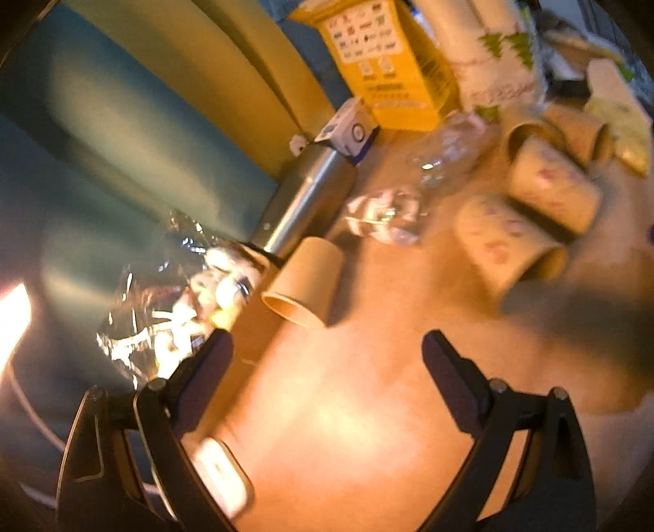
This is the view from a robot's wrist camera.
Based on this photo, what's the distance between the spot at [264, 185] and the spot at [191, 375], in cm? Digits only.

26.9

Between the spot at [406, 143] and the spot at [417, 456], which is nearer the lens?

spot at [417, 456]

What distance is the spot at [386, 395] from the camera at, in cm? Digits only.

18.7

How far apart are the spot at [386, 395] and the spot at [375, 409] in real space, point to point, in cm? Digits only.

1.6

